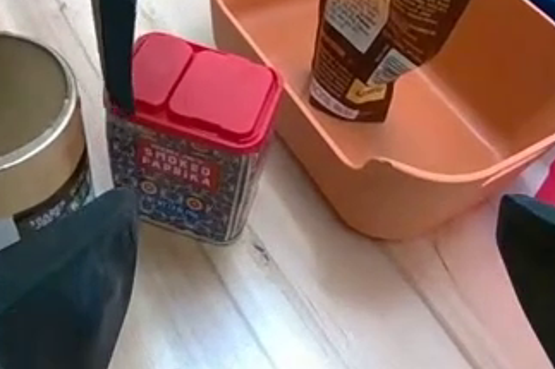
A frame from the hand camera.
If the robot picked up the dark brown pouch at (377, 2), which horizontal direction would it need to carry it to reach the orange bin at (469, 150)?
right
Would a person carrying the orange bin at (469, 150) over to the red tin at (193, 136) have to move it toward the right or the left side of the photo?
left
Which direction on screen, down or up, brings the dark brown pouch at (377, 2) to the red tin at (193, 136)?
down
